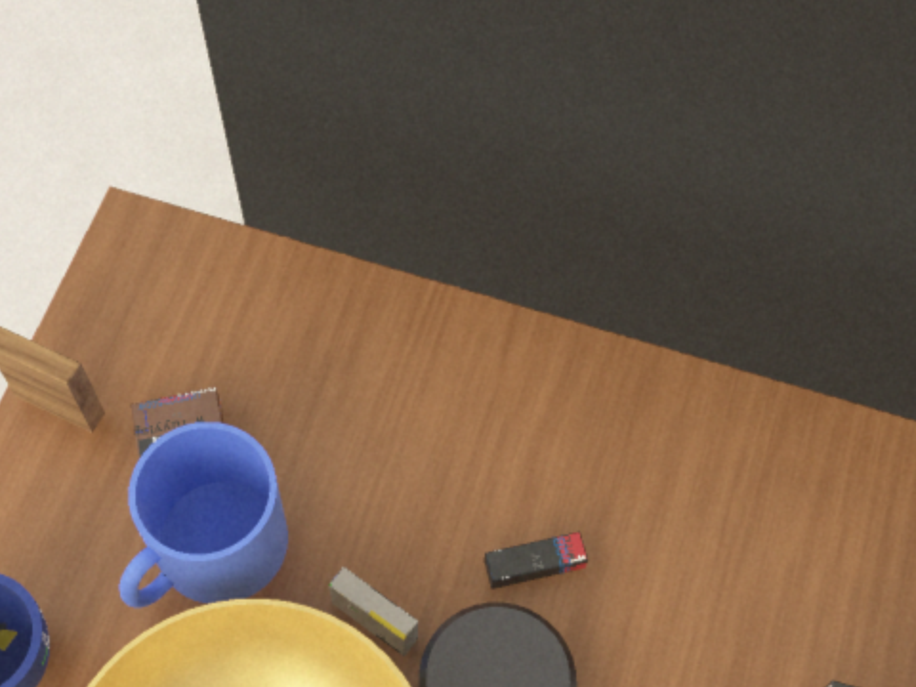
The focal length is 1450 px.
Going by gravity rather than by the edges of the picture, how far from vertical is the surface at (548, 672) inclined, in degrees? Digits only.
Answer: 90
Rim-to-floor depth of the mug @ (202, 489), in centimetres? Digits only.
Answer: 7.9
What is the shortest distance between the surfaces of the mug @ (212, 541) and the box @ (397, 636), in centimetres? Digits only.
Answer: 3.7
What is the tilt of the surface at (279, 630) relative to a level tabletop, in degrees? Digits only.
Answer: 67
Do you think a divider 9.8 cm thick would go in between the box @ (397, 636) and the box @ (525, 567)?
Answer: nope
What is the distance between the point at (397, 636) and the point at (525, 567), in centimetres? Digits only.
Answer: 8.7
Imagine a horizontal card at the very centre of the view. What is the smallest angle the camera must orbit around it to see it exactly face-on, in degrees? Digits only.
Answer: 26
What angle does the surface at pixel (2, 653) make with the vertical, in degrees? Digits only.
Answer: 90
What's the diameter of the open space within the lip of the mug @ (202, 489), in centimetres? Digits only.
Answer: 7.2
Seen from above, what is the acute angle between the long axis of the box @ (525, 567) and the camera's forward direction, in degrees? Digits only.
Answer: 74
